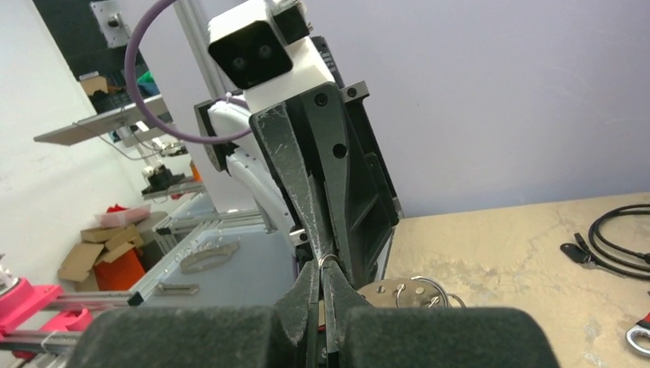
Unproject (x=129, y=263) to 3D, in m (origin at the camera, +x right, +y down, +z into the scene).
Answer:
(-1.294, 0.526, 2.278)

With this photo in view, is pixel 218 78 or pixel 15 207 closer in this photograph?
pixel 218 78

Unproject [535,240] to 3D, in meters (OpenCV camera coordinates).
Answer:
(0.332, 0.089, 0.542)

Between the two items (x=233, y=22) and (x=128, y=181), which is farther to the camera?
(x=128, y=181)

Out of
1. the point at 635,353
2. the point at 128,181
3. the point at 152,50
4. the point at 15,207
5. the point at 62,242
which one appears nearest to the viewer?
the point at 635,353

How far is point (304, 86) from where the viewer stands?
22.0 centimetres

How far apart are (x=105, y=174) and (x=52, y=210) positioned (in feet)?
1.497

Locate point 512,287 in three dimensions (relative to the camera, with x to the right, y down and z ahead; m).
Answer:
(0.259, 0.143, 0.473)

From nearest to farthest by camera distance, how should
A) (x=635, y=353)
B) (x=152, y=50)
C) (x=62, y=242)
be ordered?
1. (x=635, y=353)
2. (x=152, y=50)
3. (x=62, y=242)

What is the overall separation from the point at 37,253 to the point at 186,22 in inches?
87.32

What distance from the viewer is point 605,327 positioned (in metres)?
0.382

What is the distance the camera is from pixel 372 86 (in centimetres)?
66.1

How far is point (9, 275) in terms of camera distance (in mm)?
779

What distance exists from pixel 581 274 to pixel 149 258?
2554 millimetres

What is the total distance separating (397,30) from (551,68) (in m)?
0.258

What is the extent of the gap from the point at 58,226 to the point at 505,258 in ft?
8.721

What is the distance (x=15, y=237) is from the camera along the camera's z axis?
2041 millimetres

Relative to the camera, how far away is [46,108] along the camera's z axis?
2288 millimetres

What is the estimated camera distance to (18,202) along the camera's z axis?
6.812 ft

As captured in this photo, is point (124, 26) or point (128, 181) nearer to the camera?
point (124, 26)

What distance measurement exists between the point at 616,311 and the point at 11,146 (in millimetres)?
2824

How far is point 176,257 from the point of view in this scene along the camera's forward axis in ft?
2.831

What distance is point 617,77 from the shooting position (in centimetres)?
53.5
